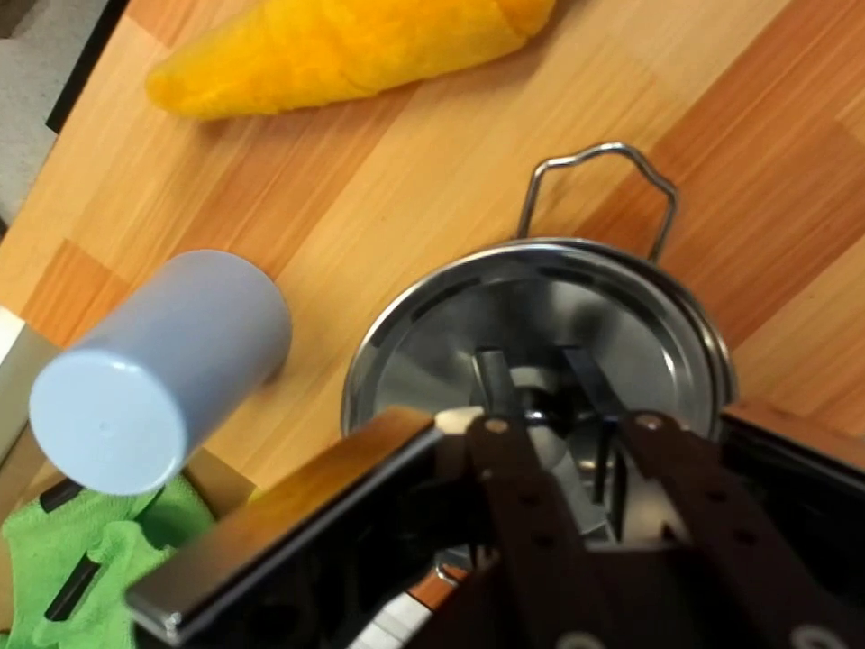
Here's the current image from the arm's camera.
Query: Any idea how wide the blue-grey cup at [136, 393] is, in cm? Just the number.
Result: 3.9
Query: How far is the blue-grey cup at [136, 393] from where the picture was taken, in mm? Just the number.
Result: 150
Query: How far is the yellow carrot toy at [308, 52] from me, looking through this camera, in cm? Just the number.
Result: 15.3
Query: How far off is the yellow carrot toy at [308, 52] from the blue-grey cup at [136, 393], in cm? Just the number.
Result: 8.7
